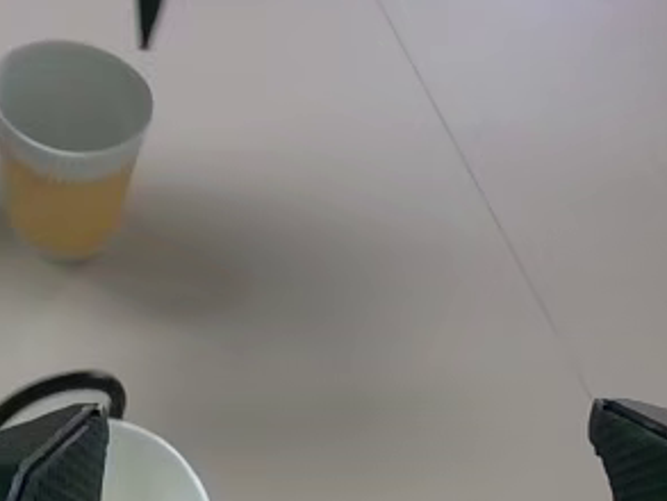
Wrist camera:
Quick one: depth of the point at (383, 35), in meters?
0.626
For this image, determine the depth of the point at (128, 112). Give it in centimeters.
41.2
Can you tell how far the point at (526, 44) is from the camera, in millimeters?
667
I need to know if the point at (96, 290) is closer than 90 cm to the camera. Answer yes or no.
Yes.
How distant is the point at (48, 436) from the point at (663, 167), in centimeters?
59.9
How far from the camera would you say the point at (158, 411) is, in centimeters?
40.0
